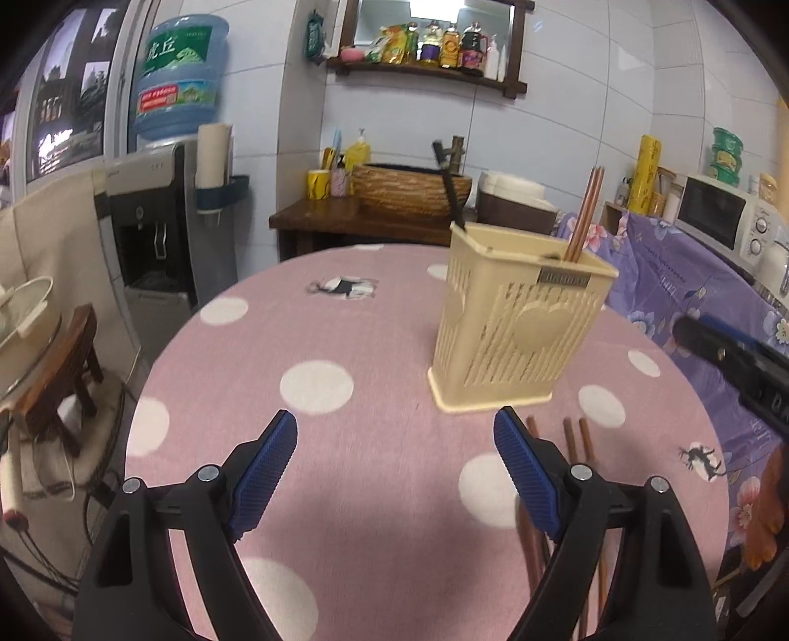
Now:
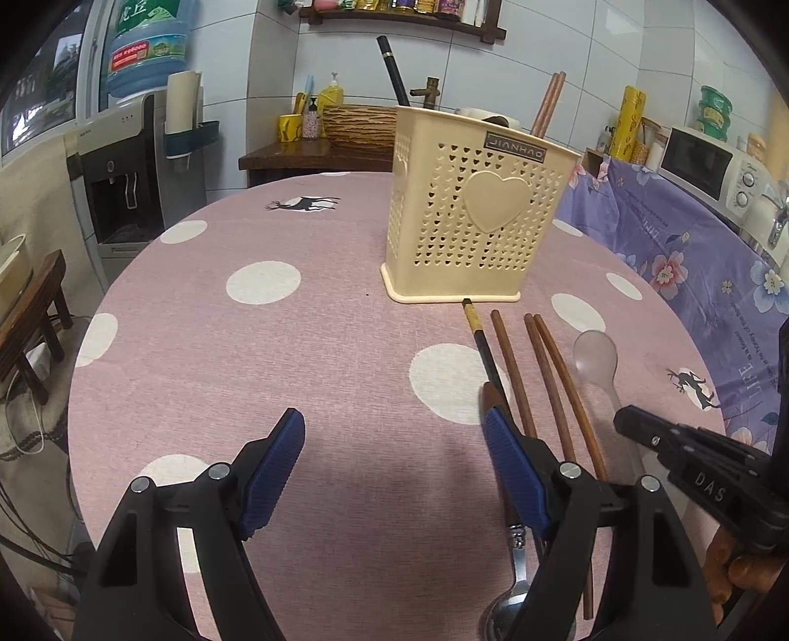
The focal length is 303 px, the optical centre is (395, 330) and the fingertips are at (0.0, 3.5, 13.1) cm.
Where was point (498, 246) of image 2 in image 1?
[538, 362]
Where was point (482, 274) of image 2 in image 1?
[521, 386]
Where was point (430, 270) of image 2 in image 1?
[476, 387]
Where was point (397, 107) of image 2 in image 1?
[455, 230]
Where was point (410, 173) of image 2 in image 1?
[467, 307]
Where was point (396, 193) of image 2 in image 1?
[449, 317]
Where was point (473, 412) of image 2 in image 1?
[510, 517]
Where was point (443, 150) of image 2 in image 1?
[500, 289]
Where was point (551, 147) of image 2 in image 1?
[594, 274]
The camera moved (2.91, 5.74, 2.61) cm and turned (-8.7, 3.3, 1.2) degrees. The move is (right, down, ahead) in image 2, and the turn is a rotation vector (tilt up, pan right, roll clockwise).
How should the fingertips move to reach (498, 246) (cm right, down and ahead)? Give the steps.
Match in image 1: (538, 362)
Lens distortion: too large to triangulate
Depth by eye ≈ 23.4 cm
Right of the camera ≈ 8.5 cm
Down from the camera ≈ -7.0 cm
From the fingertips = (right, down, depth) - fingertips = (8.5, -7.0, 23.4) - (0.0, 3.5, 13.1) = (8.5, -10.5, 10.3) cm
Between the fingers? no
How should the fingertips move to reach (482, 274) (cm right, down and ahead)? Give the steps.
Match in image 1: (521, 386)
Lens distortion: too large to triangulate
Depth by eye ≈ 25.3 cm
Right of the camera ≈ 7.6 cm
Down from the camera ≈ -4.9 cm
From the fingertips = (right, down, depth) - fingertips = (7.6, -4.9, 25.3) - (0.0, 3.5, 13.1) = (7.6, -8.4, 12.2) cm
Between the fingers? no
